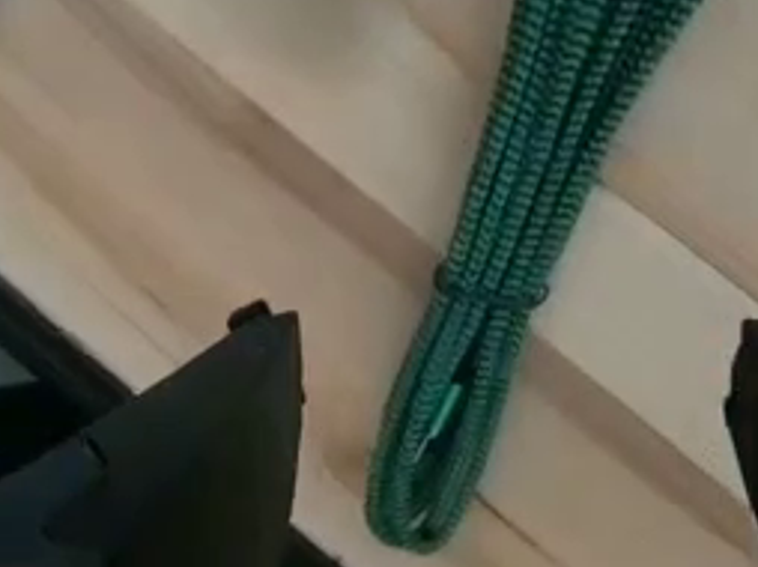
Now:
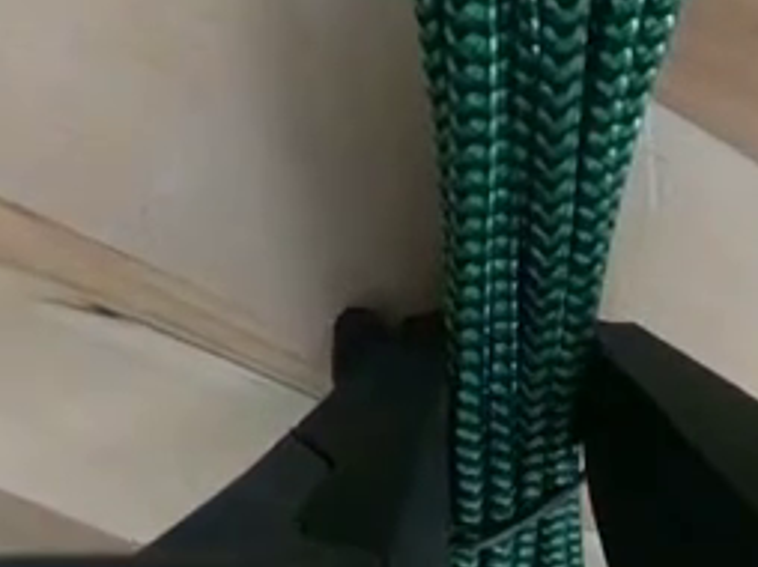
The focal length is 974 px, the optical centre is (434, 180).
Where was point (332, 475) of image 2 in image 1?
on the gripper
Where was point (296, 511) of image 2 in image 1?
on the gripper
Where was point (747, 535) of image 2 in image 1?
on the gripper
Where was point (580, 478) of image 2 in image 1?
on the gripper
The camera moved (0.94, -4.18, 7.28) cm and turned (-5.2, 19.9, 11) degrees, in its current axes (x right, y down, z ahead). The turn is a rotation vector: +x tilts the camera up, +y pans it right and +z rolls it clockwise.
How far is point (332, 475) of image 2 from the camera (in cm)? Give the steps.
Match in image 1: it moves with the camera, so can't triangulate
Depth ≈ 6.8 cm
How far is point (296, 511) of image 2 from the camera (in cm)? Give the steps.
Match in image 1: it moves with the camera, so can't triangulate
Depth ≈ 6.2 cm
